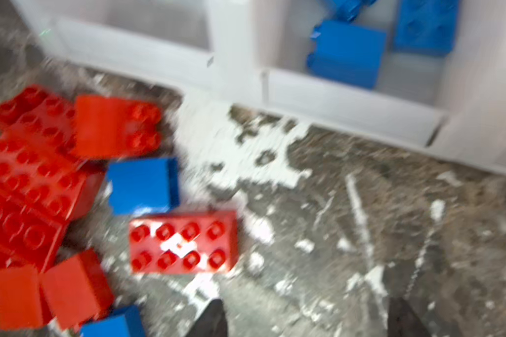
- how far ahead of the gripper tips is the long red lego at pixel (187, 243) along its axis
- 3.5 in from the fingertips.
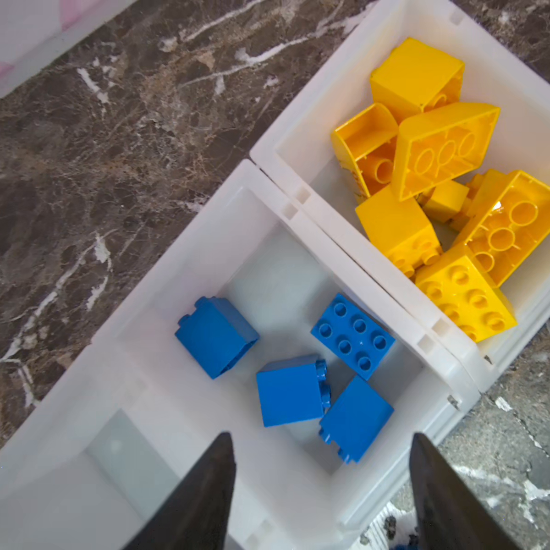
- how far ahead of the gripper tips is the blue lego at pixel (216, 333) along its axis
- 3.8 in from the fingertips.
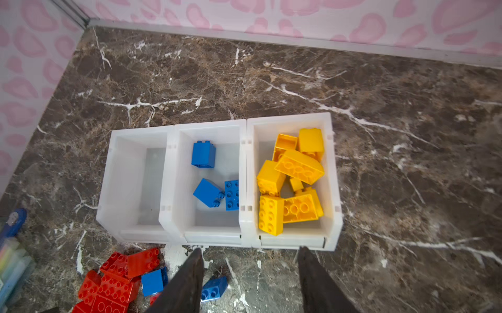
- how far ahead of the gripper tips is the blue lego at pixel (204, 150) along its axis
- 8.8 in from the fingertips.
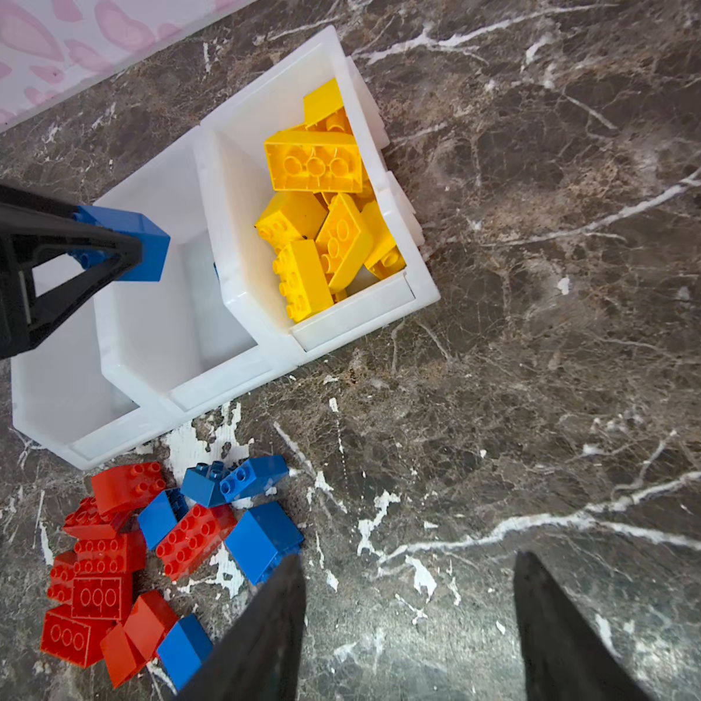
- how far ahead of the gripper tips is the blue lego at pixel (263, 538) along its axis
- 5.3 in from the fingertips.
